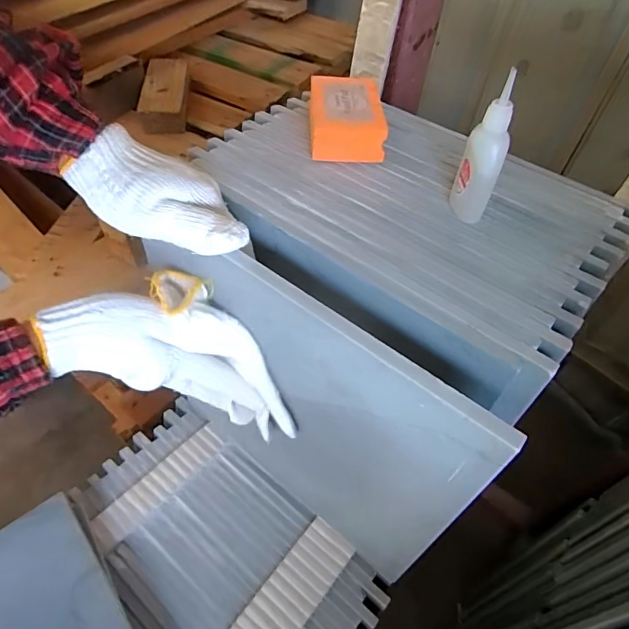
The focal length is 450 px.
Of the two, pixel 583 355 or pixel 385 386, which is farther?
pixel 583 355

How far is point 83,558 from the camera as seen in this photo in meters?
0.426

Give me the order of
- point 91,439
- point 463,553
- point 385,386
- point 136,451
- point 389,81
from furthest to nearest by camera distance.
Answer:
point 91,439
point 463,553
point 136,451
point 389,81
point 385,386

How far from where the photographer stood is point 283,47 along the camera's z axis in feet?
2.937

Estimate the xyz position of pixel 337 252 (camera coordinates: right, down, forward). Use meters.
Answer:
(0.016, -0.042, 0.309)

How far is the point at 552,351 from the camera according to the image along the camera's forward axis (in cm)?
26.3

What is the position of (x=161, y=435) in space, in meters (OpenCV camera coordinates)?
(-0.184, 0.145, 0.542)

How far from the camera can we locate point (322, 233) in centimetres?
32.2

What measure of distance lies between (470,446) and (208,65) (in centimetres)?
84.0

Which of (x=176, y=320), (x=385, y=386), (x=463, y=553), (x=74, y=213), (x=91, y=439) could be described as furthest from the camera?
(x=91, y=439)

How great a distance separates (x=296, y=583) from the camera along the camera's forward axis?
1.459ft

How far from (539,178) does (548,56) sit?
533mm

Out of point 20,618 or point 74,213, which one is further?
point 74,213

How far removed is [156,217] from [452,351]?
0.204 m

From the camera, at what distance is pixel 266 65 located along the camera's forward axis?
0.841 metres

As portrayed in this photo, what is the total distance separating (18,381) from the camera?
0.288m

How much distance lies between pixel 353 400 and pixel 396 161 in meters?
0.212

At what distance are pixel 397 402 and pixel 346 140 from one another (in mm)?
212

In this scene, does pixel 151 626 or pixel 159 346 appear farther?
pixel 151 626

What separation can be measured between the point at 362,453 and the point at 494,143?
233 millimetres

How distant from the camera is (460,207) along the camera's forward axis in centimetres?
33.4

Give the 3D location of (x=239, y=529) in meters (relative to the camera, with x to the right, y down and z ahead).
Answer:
(-0.080, 0.229, 0.482)

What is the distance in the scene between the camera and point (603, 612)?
0.418 meters
